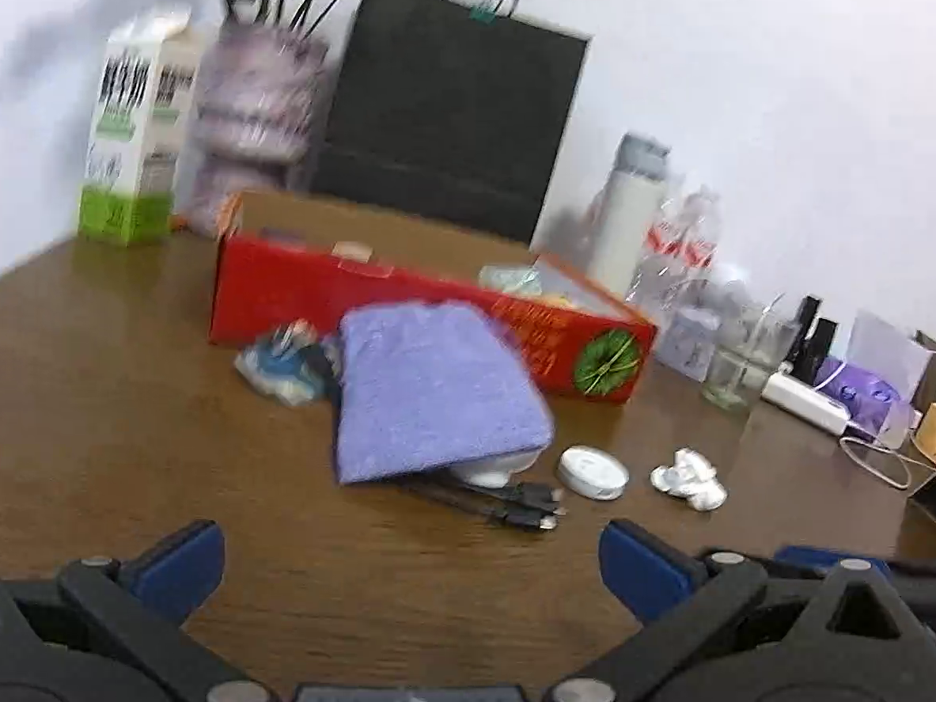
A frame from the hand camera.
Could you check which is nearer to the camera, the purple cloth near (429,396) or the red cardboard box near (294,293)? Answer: purple cloth
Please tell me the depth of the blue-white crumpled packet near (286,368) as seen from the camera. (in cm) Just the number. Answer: 32.4
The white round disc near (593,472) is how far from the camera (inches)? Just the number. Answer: 12.4
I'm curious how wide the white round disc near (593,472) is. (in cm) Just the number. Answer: 4.2
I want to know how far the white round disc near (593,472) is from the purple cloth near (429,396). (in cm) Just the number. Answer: 10.5
